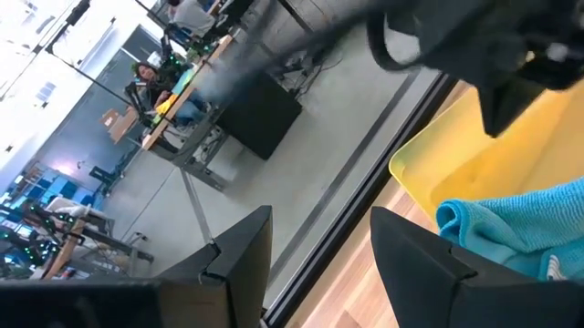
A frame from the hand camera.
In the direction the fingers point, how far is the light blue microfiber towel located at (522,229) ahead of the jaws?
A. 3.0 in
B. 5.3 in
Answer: A
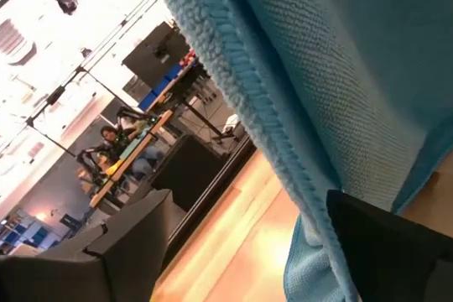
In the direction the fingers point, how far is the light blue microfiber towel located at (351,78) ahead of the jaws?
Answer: 0.7 in
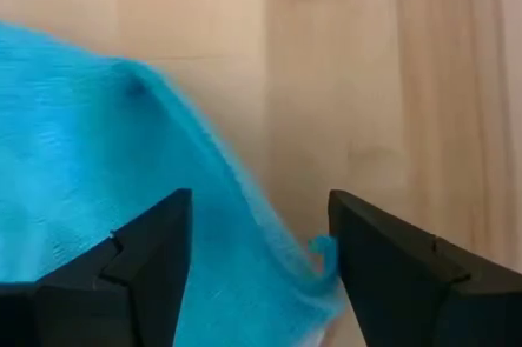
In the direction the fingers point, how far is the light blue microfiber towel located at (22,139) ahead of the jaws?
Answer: 0.6 in
